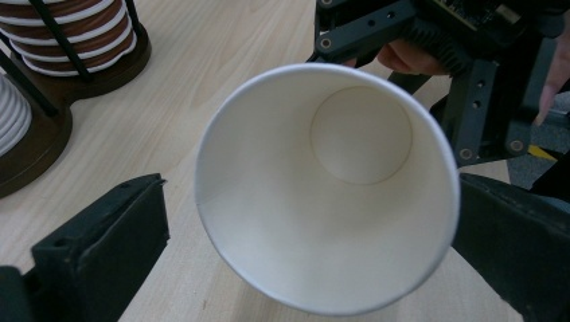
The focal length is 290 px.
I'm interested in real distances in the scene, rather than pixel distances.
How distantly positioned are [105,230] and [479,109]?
14.6 cm

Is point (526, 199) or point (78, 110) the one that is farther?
point (78, 110)

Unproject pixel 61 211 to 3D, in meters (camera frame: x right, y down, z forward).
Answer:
(-0.142, 0.032, 0.184)

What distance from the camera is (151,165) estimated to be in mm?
206

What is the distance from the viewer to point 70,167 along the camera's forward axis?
201 mm

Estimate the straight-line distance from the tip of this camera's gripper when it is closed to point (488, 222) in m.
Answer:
0.059

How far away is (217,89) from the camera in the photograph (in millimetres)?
250

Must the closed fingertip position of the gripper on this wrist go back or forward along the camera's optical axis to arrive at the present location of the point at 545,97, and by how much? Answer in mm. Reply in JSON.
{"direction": "forward", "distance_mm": 18}

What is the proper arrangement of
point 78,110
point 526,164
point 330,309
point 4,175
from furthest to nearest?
point 526,164 > point 78,110 > point 4,175 > point 330,309

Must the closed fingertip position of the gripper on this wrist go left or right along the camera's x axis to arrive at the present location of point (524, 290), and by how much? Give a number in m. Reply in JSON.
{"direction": "right", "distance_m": 0.043}

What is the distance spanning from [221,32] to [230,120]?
240 mm

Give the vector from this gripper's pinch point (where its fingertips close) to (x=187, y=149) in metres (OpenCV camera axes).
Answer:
(-0.082, -0.016, 0.102)

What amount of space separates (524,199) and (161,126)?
0.726 ft

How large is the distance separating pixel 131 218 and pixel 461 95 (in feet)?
0.463

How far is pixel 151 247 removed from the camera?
77mm

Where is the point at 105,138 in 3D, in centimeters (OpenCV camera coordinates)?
(-13.3, -1.7, 21.5)

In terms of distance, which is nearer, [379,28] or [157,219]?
[157,219]

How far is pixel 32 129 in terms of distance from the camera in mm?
200

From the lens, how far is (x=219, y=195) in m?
0.099

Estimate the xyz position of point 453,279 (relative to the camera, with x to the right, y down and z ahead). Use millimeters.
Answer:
(104, 73, 179)

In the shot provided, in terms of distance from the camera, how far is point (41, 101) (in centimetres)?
19.7

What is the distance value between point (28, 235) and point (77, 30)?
13.9 centimetres

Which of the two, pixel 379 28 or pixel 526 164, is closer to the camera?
pixel 379 28

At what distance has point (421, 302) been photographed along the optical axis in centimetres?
17.0

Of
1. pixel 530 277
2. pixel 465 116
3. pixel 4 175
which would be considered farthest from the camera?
pixel 4 175

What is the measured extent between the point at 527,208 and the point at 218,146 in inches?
3.18

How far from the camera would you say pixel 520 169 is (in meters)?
1.045
